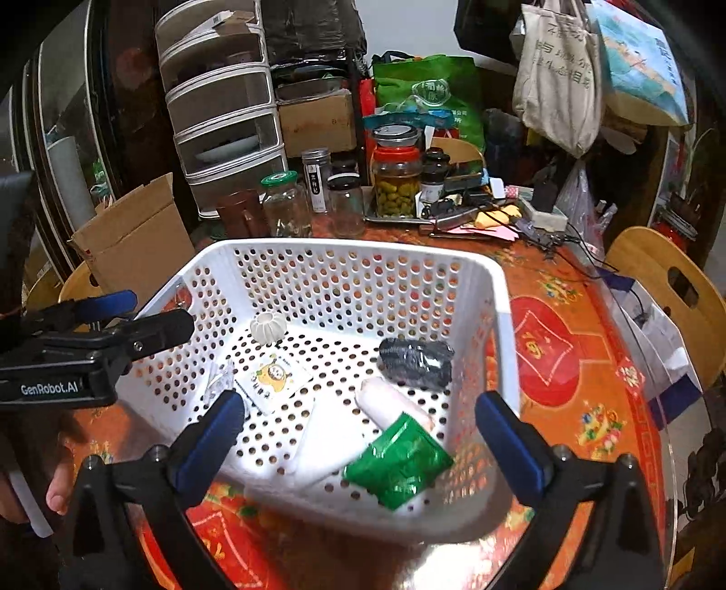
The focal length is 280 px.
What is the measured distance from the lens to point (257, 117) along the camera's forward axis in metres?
0.437

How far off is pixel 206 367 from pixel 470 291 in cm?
30.2

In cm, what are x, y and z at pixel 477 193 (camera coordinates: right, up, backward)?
(23.0, 23.5, -48.2)

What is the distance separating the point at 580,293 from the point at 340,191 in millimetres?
442

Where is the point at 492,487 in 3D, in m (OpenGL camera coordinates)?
(0.061, -0.082, -0.101)

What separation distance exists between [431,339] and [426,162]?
1.510 feet

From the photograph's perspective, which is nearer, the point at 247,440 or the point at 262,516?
the point at 262,516

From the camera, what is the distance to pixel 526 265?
409 millimetres

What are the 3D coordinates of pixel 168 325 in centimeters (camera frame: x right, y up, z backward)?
(-9.9, -0.7, -11.9)

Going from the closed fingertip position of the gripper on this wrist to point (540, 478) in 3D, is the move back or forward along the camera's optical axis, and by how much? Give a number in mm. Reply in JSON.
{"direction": "back", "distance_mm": 72}

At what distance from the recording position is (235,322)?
338mm

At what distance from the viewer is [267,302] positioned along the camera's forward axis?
1.094ft

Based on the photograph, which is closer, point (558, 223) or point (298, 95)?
point (558, 223)

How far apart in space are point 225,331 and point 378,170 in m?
0.391

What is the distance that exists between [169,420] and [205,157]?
0.538 metres

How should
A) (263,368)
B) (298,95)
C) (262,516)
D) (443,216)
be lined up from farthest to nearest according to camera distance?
(298,95) → (443,216) → (263,368) → (262,516)

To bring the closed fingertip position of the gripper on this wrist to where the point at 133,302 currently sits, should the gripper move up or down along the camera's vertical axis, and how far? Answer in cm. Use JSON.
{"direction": "up", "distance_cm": 4.5}

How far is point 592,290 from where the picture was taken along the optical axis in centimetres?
35.1

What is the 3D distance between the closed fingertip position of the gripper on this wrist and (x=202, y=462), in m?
0.080

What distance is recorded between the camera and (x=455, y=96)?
69.8 cm

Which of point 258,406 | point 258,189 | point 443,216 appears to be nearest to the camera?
point 258,406

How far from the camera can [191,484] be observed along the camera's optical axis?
2.43 inches

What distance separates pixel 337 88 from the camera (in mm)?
683

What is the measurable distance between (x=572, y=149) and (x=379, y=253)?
65.1 centimetres

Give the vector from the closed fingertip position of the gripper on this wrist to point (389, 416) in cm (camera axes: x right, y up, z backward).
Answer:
(2.3, -5.1, -9.2)

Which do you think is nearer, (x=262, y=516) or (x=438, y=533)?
(x=438, y=533)

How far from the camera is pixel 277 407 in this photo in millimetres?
260
